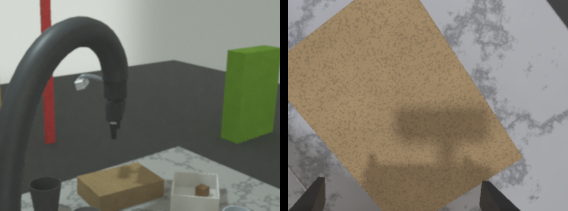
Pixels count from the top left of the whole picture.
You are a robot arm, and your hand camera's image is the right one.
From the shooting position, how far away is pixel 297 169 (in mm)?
349

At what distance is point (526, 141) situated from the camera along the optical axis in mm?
383

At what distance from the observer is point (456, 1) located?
0.321 m

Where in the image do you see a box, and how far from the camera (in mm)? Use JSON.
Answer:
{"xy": [395, 103], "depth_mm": 285}

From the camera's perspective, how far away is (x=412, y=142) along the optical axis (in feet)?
0.982

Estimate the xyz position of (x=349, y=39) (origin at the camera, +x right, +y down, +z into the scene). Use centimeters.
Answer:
(-6.6, -5.5, 26.0)

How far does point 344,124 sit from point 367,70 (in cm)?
5.5

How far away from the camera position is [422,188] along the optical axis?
31.7 centimetres

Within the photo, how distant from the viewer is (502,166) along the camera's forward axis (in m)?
0.322

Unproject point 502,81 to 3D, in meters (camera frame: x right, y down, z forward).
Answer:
(0.079, -0.025, 0.356)

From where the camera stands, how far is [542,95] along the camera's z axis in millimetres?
368

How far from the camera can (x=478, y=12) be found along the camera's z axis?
0.328 m
